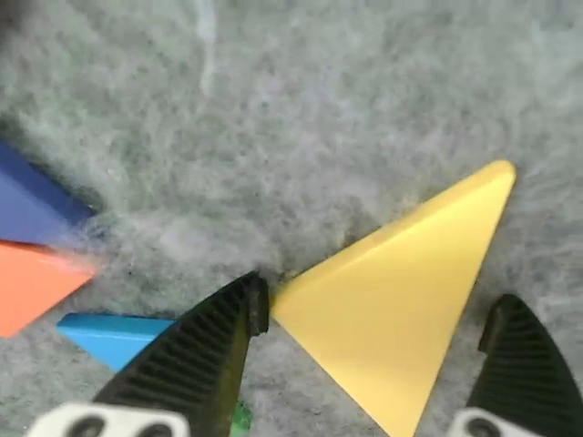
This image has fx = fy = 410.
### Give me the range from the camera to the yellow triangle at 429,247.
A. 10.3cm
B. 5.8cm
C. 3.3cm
A

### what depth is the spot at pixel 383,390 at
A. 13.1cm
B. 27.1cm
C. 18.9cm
A

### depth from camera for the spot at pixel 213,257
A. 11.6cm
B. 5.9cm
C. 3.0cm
A

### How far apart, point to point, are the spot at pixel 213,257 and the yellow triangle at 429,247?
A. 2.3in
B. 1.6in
A

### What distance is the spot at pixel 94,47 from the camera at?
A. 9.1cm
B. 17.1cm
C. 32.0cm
A

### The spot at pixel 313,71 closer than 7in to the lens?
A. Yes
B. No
A

